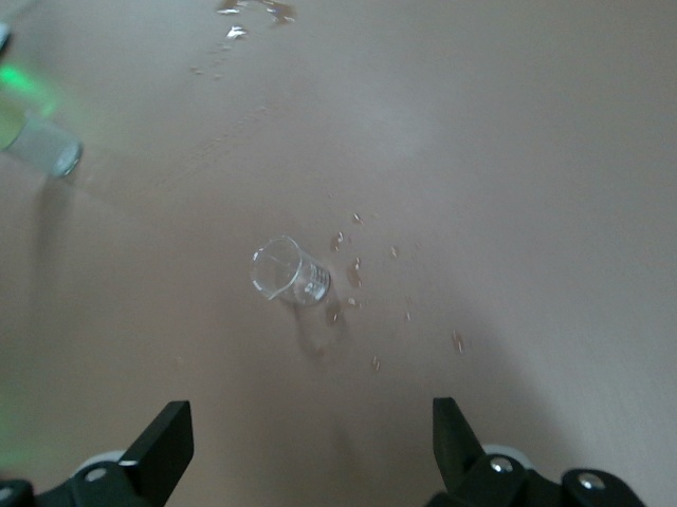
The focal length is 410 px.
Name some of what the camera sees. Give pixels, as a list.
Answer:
- small clear glass beaker (289,273)

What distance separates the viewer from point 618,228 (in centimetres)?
29.9

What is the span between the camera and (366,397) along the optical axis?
0.34 m

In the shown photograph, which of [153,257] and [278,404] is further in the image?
[153,257]

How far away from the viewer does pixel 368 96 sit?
43.8cm

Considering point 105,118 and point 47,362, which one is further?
point 105,118

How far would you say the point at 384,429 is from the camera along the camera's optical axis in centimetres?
32.4

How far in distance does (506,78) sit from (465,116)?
0.163 feet

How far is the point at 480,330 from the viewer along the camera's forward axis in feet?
1.04

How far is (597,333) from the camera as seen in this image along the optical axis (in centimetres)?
28.4

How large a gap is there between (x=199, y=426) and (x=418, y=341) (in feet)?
0.76

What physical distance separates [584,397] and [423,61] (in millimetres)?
341

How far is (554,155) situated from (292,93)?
0.993 feet

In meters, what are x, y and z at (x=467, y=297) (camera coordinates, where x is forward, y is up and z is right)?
(0.329, -0.034, 0.101)

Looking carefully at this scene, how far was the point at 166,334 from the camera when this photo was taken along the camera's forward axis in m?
0.45

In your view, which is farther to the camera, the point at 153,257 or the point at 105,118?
the point at 105,118

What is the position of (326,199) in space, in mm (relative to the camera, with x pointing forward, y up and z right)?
(417, 57, -15)

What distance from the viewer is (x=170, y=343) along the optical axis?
1.458 ft
